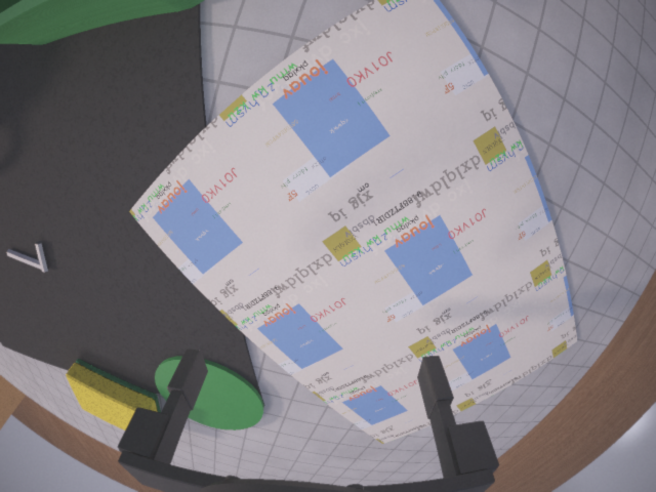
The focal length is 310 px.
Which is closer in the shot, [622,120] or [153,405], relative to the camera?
[622,120]

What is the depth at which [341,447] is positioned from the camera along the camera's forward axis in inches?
10.48

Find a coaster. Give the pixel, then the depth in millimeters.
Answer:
(217, 397), 226 millimeters

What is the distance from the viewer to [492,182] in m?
0.15

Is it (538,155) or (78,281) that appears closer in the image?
(538,155)

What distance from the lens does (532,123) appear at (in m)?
0.14

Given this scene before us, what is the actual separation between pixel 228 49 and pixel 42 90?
0.477 ft

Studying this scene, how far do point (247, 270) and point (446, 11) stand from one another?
17.9cm

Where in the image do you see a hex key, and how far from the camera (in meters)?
(31, 259), 0.176 meters

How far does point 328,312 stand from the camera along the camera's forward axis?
0.613 ft

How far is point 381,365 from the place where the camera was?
0.21 meters

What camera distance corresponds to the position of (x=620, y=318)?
195 millimetres

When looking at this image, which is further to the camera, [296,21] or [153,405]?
[153,405]

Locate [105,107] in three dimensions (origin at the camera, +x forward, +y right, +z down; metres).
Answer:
(0.134, -0.131, -0.082)

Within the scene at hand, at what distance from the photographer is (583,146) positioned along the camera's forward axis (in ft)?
0.45

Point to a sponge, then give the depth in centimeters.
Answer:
(108, 395), 21.3 centimeters

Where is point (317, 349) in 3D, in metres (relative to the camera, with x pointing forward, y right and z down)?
(0.201, -0.007, 0.070)

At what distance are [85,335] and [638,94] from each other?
1.612ft

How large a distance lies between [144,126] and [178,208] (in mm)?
52

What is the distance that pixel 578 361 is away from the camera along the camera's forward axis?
0.22 metres
